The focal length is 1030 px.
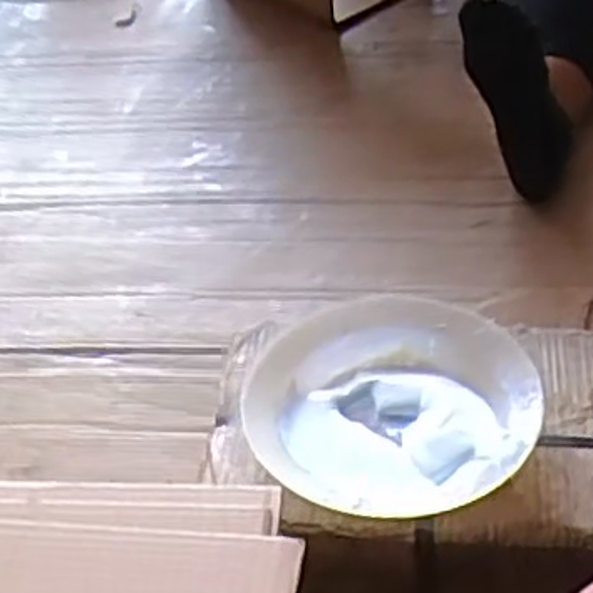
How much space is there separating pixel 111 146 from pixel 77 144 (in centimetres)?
4.0

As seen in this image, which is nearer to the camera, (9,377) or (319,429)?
(319,429)

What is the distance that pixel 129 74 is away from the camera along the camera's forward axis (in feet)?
4.243

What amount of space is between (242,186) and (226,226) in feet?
0.225

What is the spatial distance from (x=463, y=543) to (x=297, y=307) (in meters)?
0.357

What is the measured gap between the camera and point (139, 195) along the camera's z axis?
3.698ft

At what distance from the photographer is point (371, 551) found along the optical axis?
68.8cm

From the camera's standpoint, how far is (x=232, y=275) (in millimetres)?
1030

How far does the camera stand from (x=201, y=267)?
1.040 metres

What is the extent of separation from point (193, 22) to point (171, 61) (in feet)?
0.283

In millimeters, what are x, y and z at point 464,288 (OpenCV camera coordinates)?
(161, -6, 983)

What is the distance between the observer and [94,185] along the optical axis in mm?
1154

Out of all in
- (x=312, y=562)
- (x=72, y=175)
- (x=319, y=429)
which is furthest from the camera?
(x=72, y=175)

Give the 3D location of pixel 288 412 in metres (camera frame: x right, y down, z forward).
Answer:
(-0.005, 0.089, 0.774)

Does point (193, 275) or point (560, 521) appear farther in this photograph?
point (193, 275)

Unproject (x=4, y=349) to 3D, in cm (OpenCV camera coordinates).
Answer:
(-27.3, 5.1, 98.0)

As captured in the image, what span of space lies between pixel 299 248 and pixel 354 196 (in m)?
0.093

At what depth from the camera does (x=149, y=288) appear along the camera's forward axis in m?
1.024

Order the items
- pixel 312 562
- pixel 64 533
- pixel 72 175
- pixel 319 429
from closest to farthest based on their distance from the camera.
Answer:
pixel 64 533
pixel 312 562
pixel 319 429
pixel 72 175

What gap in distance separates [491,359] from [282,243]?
33.4 centimetres

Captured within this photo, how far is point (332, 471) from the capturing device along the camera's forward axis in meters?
0.716

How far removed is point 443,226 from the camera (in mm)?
1055

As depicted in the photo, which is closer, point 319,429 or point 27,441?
point 319,429
